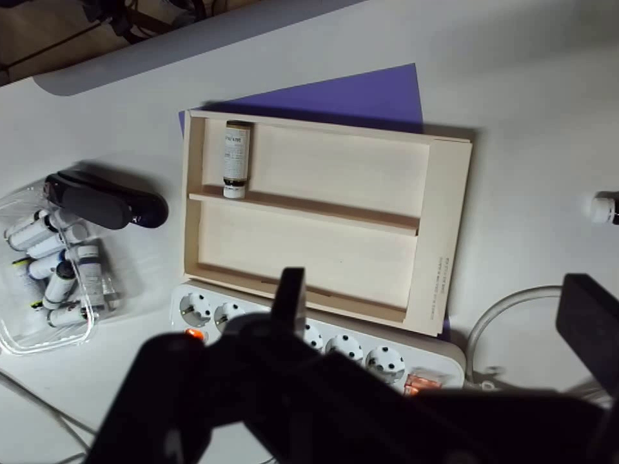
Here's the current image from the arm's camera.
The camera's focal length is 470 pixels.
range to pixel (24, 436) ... 0.703 meters
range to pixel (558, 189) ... 0.407 meters
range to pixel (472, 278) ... 0.447 meters
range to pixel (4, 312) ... 0.663 meters
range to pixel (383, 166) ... 0.453 meters
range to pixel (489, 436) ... 0.081 meters
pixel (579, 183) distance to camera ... 0.400 meters
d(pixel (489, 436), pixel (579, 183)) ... 0.387 meters
